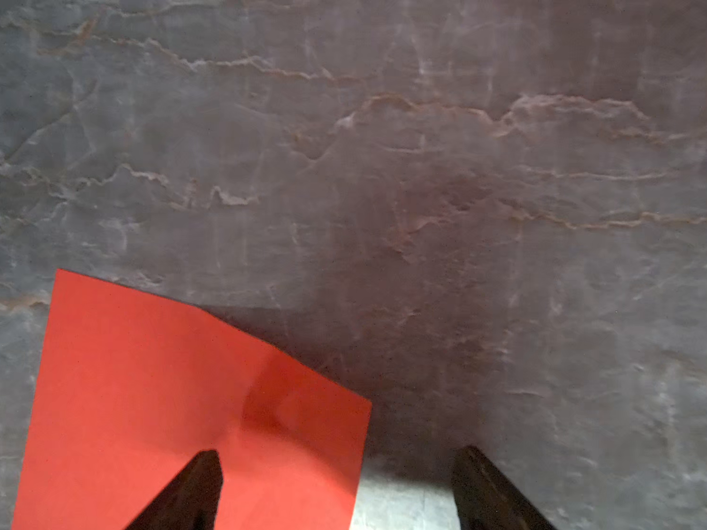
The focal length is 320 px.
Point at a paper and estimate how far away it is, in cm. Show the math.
Pixel: (158, 384)
Edges: (31, 419), (358, 477)
Span in the image = √((358 − 31)² + (477 − 419)²) = 332 px
True span ≈ 11.8 cm
Distance from the camera = focal length × true span ÷ span in the image = 320 × 11.8 ÷ 332 = 11.4 cm
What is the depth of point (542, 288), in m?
0.10
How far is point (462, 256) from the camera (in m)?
0.10
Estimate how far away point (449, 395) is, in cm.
10.0
